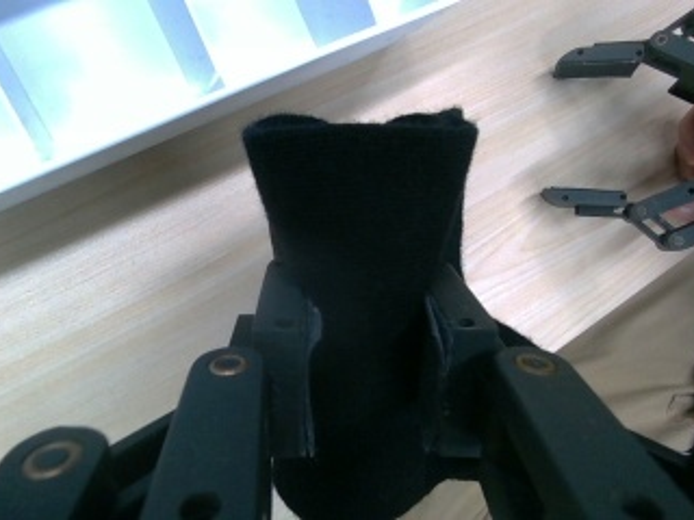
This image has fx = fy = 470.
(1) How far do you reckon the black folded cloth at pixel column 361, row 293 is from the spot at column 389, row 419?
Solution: approx. 29 mm
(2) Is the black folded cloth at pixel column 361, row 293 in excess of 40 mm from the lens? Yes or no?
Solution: yes
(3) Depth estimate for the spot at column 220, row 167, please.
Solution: approx. 209 mm
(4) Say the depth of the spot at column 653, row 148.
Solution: approx. 323 mm
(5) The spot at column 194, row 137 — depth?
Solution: approx. 203 mm
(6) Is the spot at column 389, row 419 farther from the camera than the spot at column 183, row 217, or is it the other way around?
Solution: the spot at column 183, row 217
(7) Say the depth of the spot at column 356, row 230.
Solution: approx. 83 mm
